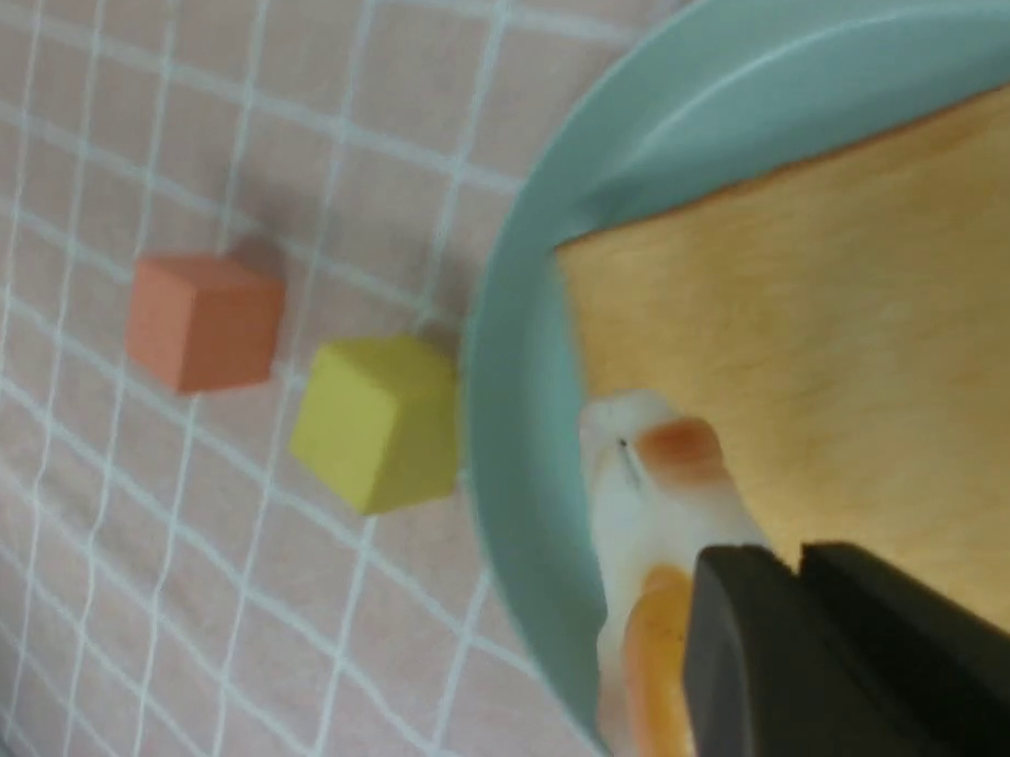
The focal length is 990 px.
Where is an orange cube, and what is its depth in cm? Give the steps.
Pixel: (205, 304)
Opposite edges: (129, 315), (277, 334)
Span in pixels = √((277 - 129)² + (334 - 315)²) = 149 px
True span ≈ 4.8 cm
Distance = focal length · true span / span in pixels = 990 · 4.8 / 149 = 31.9 cm
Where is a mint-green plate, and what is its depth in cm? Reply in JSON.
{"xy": [814, 54], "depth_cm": 20.1}
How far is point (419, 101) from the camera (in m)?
0.278
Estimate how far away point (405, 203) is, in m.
0.286
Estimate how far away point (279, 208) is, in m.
0.324
